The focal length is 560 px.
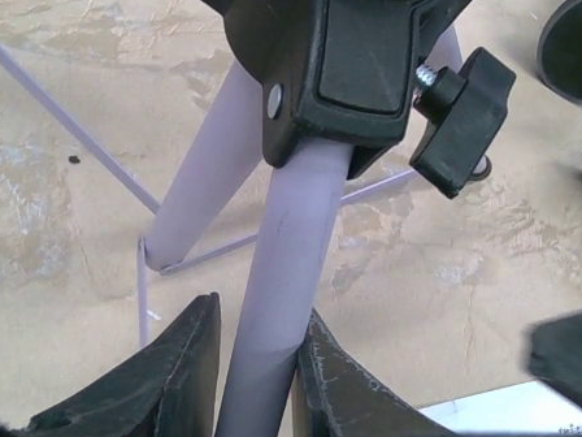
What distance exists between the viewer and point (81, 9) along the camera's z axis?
328 millimetres

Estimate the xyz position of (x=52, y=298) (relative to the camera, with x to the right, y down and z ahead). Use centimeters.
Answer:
(-11.5, 3.9, 26.9)

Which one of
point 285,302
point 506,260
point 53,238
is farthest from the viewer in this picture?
point 506,260

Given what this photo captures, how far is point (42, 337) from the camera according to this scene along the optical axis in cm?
26.2

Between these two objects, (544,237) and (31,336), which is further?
(544,237)

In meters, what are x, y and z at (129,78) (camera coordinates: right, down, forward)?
(-0.094, -0.082, 0.325)

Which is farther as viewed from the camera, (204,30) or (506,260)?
(506,260)

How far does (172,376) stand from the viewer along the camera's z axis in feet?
0.300

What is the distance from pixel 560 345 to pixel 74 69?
284 mm

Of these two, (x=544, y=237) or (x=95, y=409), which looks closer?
(x=95, y=409)

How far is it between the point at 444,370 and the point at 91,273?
0.703ft

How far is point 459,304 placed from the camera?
36.4 centimetres

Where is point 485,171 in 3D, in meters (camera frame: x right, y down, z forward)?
(0.142, -0.035, 0.411)

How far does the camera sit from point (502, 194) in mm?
413

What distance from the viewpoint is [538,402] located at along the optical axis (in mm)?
362

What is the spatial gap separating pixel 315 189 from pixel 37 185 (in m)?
0.233

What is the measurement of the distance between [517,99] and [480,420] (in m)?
0.258

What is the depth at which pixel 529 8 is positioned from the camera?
508mm

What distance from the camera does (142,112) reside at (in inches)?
12.65

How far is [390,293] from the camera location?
1.134 ft

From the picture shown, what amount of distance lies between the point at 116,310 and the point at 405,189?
204 millimetres

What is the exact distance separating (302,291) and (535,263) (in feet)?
1.144

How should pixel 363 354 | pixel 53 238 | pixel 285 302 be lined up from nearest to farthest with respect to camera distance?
pixel 285 302 → pixel 53 238 → pixel 363 354
